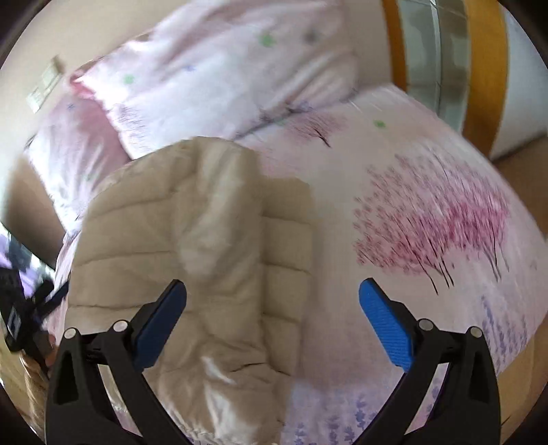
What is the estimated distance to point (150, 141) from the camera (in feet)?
1.210

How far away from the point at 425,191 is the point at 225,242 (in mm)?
267

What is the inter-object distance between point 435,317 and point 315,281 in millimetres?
145

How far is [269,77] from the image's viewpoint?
28.7 centimetres

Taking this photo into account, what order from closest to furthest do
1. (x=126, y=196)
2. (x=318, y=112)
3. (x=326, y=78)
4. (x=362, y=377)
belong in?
(x=362, y=377) < (x=126, y=196) < (x=326, y=78) < (x=318, y=112)

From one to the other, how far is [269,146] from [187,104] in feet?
0.578

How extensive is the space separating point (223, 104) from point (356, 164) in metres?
0.246

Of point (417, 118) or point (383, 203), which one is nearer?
point (383, 203)

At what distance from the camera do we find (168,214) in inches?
7.15

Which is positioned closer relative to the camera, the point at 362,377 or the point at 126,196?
the point at 362,377

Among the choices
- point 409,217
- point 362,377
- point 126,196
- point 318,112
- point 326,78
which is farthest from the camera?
point 318,112

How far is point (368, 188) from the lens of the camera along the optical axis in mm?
269

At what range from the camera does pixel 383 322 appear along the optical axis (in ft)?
0.251

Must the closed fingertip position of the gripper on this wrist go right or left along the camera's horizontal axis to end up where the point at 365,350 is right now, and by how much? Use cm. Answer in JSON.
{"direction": "right", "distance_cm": 8.9}

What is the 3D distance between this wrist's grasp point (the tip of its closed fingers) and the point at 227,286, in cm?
6.3

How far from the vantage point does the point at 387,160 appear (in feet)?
0.937

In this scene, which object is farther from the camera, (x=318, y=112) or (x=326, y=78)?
(x=318, y=112)

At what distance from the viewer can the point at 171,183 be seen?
186 mm

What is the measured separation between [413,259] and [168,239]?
0.257 meters

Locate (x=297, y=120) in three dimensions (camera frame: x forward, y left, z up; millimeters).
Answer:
(416, -52, 223)

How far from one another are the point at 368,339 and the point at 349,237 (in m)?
0.121

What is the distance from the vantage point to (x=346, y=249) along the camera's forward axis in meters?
0.233

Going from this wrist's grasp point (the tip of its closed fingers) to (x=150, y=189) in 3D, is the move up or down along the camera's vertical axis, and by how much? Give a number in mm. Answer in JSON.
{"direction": "up", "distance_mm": 70}

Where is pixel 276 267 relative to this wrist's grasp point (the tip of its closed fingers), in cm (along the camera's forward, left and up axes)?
(7.7, -0.2, -0.7)

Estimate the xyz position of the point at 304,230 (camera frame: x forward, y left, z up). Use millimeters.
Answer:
(230, -34, -8)

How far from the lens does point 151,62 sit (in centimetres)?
22.1

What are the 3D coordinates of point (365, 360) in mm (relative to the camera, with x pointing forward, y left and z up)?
(159, -90, -135)
